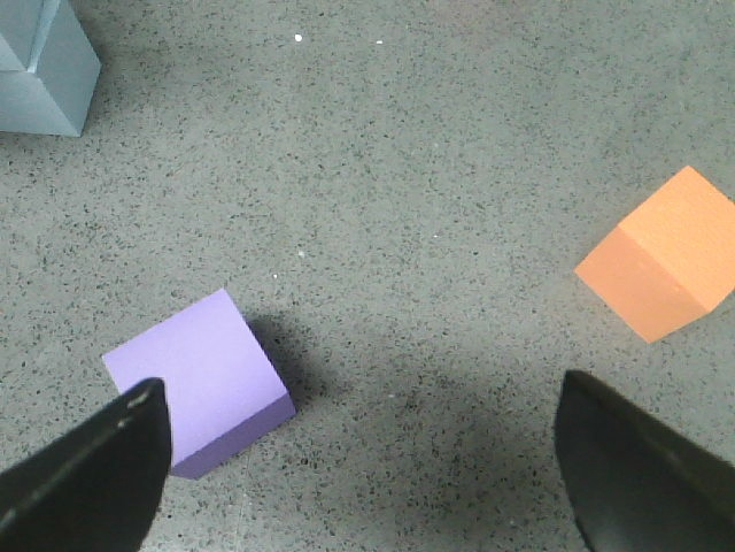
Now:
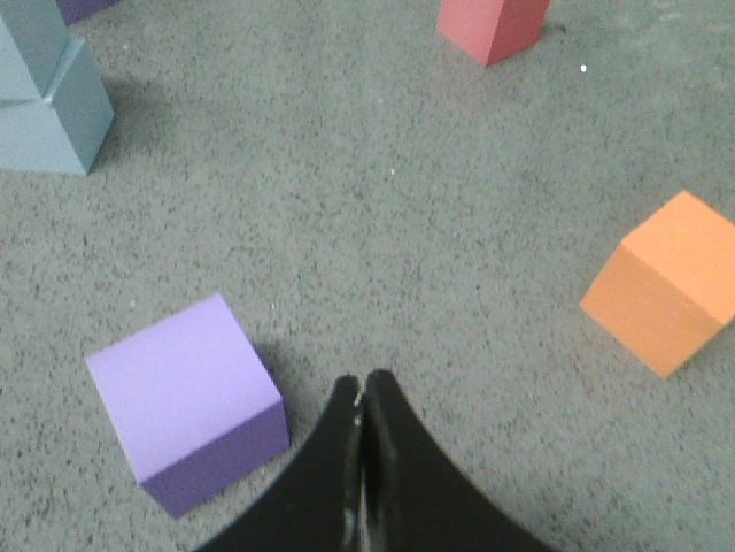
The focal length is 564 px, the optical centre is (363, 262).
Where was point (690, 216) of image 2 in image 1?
[690, 192]
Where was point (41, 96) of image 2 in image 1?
[25, 67]
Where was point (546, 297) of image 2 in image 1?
[541, 262]
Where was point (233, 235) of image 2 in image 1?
[233, 201]
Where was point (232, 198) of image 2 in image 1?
[230, 160]
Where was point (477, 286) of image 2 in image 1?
[475, 253]
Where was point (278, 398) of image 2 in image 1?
[284, 391]
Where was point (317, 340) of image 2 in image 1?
[319, 311]
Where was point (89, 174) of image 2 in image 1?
[81, 135]
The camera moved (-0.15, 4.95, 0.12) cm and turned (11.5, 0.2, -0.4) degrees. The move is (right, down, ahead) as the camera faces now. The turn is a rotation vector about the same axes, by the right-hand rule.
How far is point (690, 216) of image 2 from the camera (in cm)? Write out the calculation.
In image 1: (690, 192)
Lens distortion: small
With the camera's turn undone = (690, 192) rotated by (-11.5, -0.2, 0.4) degrees = (686, 308)
Shift in y = 308 − 216 = 92 px
Pixels from centre = 308 − 262 = 46 px
Depth = (focal length × move down − pixels from centre × move ahead) / shift = (564 × 4.95 − 46 × 0.12) / 92 = (2791.8 − 5.52) / 92 = 2786.28 / 92 = 30.3 cm
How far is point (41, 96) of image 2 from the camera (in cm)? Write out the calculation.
In image 1: (25, 67)
Lens distortion: small
With the camera's turn undone = (25, 67) rotated by (-11.5, -0.2, 0.4) degrees = (39, 185)
Shift in y = 185 − 96 = 89 px
Pixels from centre = 185 − 262 = -77 px
Depth = (focal length × move down − pixels from centre × move ahead) / shift = (564 × 4.95 − (-77) × 0.12) / 89 = (2791.8 − (-9.24)) / 89 = 2801.04 / 89 = 31.5 cm
